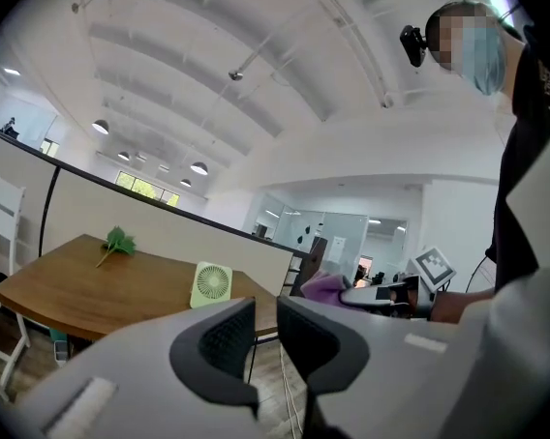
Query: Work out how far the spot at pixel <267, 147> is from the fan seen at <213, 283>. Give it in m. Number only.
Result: 4.16
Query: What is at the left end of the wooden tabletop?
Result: It is a sprig of green leaves.
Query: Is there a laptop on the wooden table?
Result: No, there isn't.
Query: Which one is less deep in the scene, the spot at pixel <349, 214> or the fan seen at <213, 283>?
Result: fan seen at <213, 283>
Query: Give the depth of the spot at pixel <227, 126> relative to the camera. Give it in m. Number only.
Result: 3.60
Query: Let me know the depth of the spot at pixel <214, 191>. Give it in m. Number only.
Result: 5.53
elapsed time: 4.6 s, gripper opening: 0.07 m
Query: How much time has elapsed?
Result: 4.6 s
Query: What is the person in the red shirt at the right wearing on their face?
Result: A face mask, but the shirt is black.
